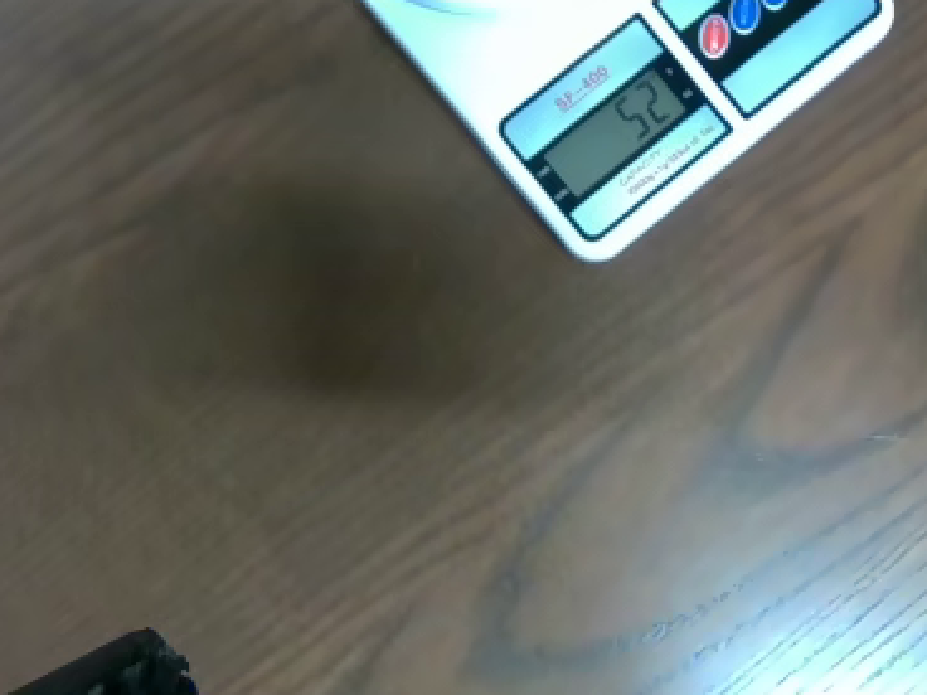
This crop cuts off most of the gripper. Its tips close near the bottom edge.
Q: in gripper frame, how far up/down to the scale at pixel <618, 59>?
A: up 2.1 inches
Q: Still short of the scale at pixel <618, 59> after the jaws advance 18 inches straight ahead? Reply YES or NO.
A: NO
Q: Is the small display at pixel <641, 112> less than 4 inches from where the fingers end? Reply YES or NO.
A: NO
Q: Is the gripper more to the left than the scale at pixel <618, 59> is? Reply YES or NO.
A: YES
